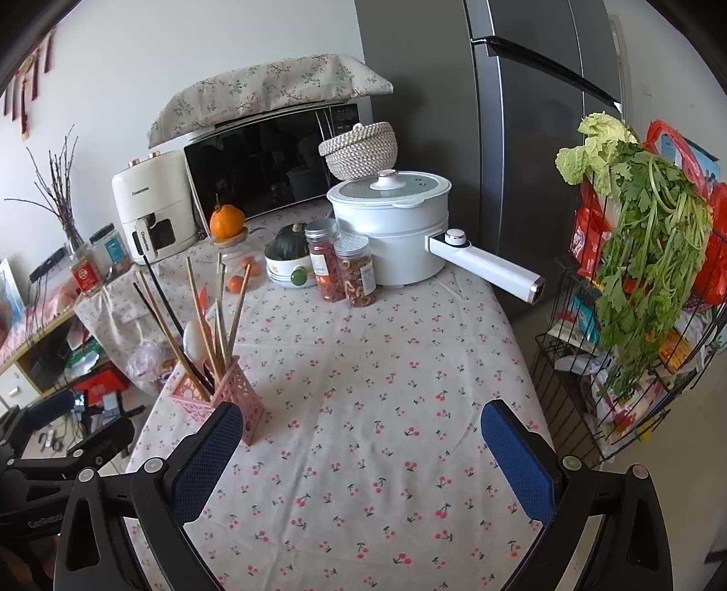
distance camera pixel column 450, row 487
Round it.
About 0.24 m from the camera.

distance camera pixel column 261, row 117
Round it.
About 0.56 m from the camera.

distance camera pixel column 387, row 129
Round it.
About 0.52 m from the camera.

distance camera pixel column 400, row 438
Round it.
About 0.30 m from the camera.

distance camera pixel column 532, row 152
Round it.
About 0.53 m from the camera.

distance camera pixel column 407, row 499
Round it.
About 0.24 m from the camera.

